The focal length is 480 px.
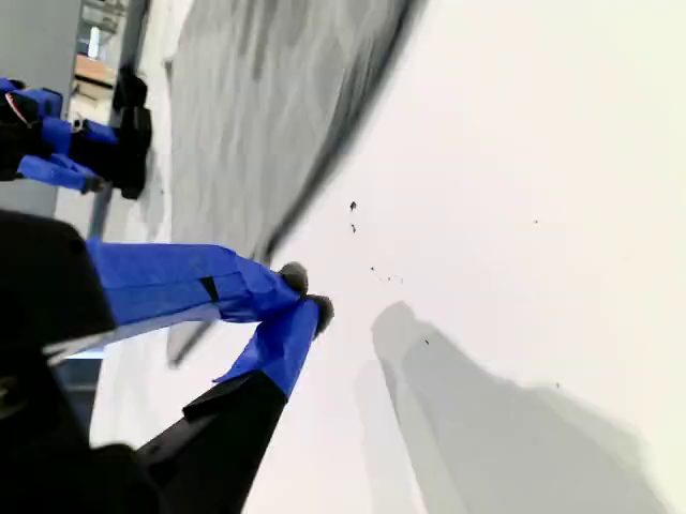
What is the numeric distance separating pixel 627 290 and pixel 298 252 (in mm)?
138

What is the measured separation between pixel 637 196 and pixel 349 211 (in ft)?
0.33

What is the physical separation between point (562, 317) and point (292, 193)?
0.14m

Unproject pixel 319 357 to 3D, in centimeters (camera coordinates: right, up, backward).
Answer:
(-1.0, -3.8, -18.3)

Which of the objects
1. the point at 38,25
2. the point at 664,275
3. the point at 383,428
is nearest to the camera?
the point at 664,275

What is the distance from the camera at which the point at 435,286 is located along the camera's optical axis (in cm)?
13.5

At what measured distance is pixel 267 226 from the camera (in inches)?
9.47

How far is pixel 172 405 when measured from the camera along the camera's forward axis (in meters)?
0.36

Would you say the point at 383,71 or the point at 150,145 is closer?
the point at 383,71

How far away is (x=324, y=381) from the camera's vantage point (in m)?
0.18

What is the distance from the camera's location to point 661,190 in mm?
90

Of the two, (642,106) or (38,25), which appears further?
(38,25)

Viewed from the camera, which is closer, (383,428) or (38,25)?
(383,428)

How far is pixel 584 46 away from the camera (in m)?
0.11

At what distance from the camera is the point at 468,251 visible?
12.7 cm

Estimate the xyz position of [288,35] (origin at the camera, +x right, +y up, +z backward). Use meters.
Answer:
(-0.029, 0.110, -0.243)

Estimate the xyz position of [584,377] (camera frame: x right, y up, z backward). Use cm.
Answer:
(4.8, -2.4, -9.8)

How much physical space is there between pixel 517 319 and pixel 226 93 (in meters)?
0.28

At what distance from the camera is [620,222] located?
0.10 m

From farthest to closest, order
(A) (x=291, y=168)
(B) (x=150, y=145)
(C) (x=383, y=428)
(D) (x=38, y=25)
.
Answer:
1. (D) (x=38, y=25)
2. (B) (x=150, y=145)
3. (A) (x=291, y=168)
4. (C) (x=383, y=428)

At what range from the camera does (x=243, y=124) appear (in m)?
0.29

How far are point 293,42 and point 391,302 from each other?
0.499 ft

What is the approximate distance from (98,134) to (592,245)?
56.8cm
